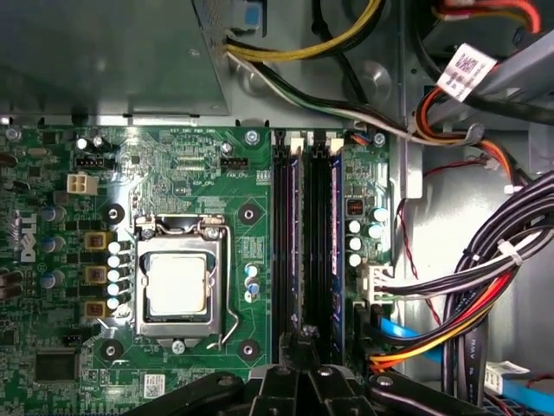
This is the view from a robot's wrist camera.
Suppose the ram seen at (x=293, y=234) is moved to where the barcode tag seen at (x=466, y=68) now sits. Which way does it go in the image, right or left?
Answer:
Right.
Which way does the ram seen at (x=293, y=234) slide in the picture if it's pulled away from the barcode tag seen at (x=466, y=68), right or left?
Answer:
Left.
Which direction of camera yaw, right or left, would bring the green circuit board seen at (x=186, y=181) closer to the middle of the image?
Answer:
Left.
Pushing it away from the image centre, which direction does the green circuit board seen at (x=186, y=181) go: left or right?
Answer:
Left.
